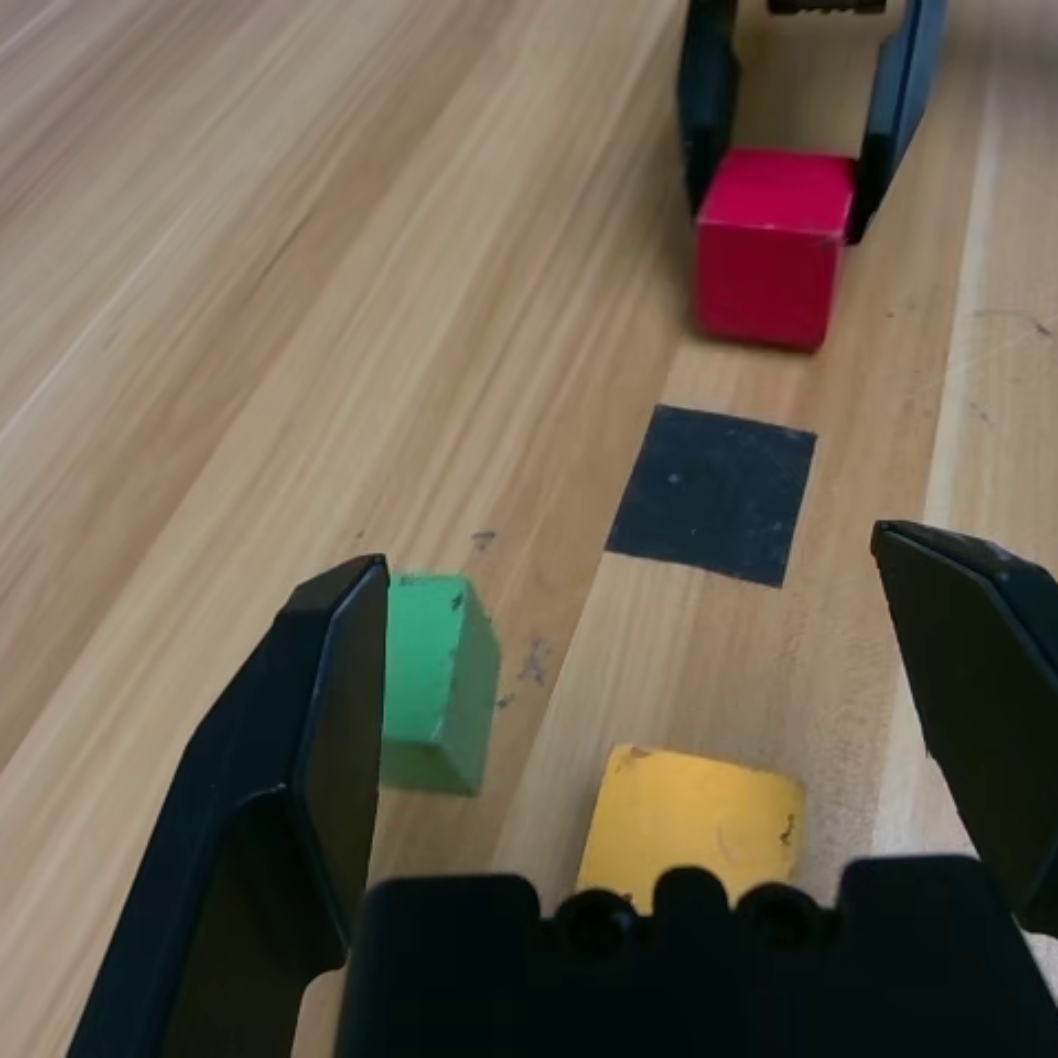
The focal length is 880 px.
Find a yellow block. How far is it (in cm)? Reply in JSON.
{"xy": [671, 810], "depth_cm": 16.8}
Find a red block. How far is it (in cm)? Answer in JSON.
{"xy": [774, 214], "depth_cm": 24.4}
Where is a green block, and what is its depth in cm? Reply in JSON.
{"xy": [441, 651], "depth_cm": 19.2}
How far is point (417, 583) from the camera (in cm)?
20.2
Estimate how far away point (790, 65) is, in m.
0.355
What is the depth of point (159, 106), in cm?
40.5
